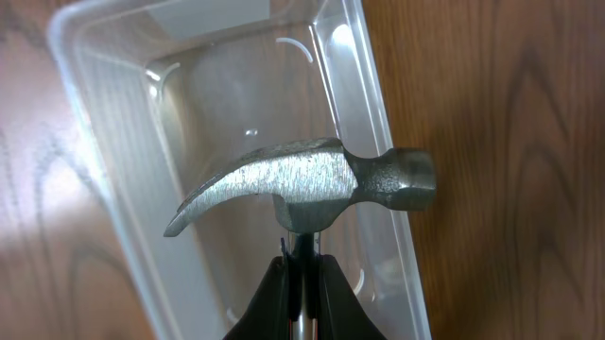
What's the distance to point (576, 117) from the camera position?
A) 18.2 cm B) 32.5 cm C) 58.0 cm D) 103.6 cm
B
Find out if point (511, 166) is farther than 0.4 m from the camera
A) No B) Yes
A
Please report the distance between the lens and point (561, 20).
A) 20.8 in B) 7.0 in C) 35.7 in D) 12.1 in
D
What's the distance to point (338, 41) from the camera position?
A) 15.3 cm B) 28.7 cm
B
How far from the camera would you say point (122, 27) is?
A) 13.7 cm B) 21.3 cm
B
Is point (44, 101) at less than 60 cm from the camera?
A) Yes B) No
A
